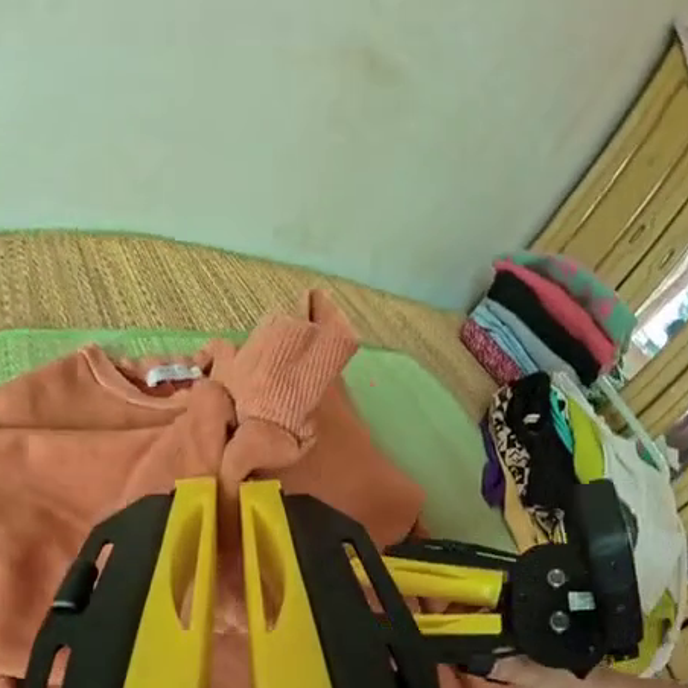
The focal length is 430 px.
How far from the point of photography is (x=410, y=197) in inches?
44.41

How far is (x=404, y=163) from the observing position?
1044 millimetres

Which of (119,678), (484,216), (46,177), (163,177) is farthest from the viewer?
(484,216)

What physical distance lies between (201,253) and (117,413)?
1.624 ft

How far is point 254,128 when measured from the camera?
762mm

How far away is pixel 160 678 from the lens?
0.050m

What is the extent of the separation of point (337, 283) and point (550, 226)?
3.619ft

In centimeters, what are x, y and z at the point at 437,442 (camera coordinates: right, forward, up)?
(17.3, 77.0, -16.7)

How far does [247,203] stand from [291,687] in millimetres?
886

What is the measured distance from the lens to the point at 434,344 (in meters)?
1.173

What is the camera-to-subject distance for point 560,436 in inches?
31.61

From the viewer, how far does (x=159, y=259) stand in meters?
0.703

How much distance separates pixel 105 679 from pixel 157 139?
2.547ft

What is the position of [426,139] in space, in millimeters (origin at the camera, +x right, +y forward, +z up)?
(218, 1035, 504)

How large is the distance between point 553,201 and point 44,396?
5.801 ft

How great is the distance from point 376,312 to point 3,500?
3.074 feet

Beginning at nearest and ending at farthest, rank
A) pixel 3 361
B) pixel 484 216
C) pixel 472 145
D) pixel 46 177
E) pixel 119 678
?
1. pixel 119 678
2. pixel 3 361
3. pixel 46 177
4. pixel 472 145
5. pixel 484 216

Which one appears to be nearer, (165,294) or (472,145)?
(165,294)

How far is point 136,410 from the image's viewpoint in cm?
39.0

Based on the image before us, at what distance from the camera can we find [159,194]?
0.717m

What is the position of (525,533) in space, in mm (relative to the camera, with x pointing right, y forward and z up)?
(336, 684, -300)

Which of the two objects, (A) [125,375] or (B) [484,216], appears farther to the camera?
(B) [484,216]
